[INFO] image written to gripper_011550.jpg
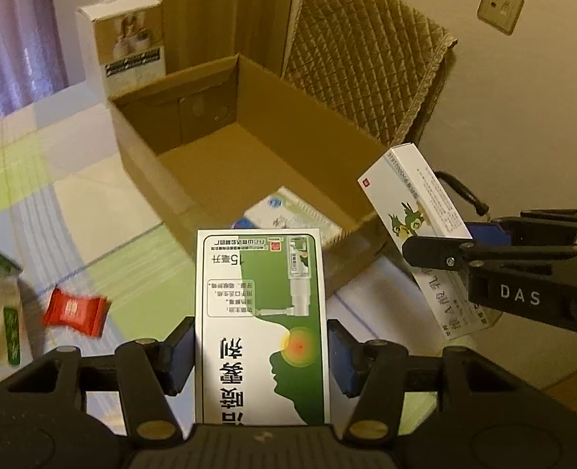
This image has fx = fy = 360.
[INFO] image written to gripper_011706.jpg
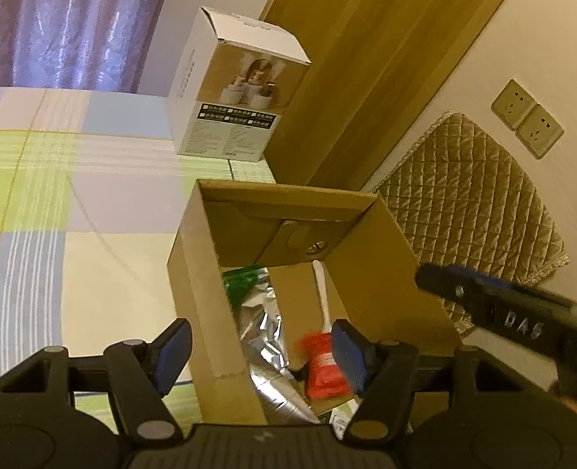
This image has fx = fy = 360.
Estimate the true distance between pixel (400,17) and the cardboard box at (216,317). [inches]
25.5
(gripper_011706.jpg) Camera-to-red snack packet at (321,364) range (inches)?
13.2
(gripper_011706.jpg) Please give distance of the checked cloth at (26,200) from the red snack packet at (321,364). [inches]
14.3
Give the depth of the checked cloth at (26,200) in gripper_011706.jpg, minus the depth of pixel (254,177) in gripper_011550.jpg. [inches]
-7.7
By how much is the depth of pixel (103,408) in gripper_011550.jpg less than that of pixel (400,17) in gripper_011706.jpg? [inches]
11.6
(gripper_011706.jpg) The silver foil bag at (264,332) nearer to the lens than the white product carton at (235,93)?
Yep.
